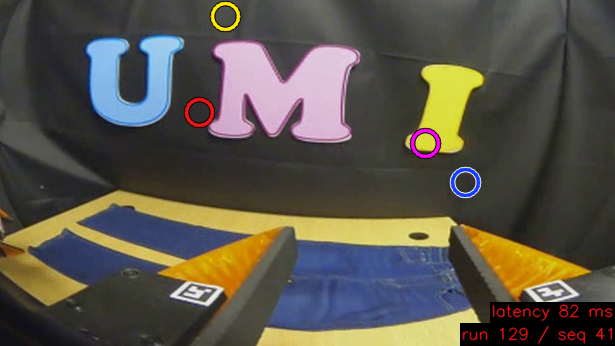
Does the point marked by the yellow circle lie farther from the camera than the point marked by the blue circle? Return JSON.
{"estimate": false}
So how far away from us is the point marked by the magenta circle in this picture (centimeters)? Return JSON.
{"estimate_cm": 78.9}
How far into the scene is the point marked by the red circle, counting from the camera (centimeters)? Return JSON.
{"estimate_cm": 79.2}
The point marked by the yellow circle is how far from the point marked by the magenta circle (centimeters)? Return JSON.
{"estimate_cm": 66.4}
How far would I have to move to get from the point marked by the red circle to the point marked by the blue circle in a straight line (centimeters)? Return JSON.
{"estimate_cm": 81.7}
